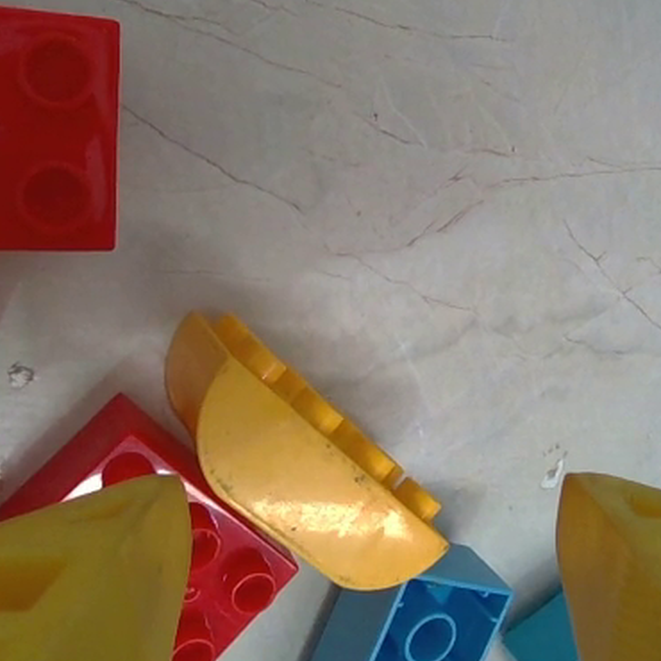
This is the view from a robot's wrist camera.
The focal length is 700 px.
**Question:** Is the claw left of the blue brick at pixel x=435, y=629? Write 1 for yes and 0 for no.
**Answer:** 1

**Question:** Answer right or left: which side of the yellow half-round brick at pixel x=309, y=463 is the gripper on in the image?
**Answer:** right

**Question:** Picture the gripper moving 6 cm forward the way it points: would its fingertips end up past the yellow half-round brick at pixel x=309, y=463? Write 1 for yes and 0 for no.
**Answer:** 1

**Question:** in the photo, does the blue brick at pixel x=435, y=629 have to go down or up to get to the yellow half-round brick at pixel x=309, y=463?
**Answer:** up

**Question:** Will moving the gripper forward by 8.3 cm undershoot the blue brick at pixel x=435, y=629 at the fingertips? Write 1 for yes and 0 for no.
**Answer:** 0

